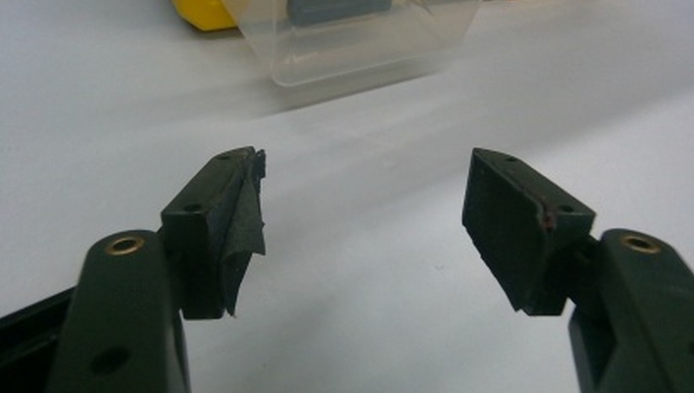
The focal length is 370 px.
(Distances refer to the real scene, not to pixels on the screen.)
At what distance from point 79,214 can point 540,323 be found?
0.608 ft

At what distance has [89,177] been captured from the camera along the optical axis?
0.483 ft

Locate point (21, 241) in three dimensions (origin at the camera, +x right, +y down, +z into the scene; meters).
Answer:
(-0.116, 0.016, 0.127)

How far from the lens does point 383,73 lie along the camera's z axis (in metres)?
0.224

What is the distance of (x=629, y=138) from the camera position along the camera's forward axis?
0.755 ft

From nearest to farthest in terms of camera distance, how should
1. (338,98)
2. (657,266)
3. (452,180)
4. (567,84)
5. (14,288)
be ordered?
1. (657,266)
2. (14,288)
3. (452,180)
4. (338,98)
5. (567,84)

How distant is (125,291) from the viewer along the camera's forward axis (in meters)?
0.060

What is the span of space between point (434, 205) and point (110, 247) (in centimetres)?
13.3

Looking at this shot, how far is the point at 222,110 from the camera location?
7.19 inches

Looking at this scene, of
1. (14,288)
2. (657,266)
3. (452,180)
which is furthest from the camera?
(452,180)

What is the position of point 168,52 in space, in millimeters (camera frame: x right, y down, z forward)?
(-99, -80, 201)

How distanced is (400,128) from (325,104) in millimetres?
43

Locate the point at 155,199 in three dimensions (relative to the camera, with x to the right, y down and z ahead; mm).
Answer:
(-78, 1, 147)

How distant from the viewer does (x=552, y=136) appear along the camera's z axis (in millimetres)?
217

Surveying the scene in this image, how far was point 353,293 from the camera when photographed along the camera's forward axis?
139mm

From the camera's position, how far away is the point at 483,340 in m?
0.138

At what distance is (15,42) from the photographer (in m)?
0.185

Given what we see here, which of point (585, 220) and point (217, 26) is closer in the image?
point (585, 220)

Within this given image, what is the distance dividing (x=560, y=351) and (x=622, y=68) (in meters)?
0.250

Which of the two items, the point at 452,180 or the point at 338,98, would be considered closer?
the point at 452,180

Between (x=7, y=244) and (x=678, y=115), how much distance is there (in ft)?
1.251

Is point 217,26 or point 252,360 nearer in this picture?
point 252,360
